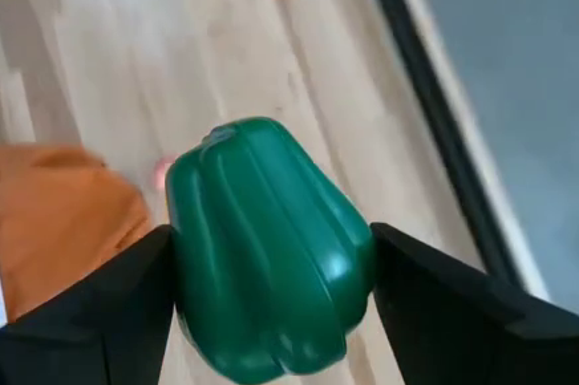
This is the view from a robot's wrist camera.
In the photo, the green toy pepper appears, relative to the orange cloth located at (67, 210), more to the right.
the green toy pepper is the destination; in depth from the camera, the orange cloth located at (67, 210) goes closer
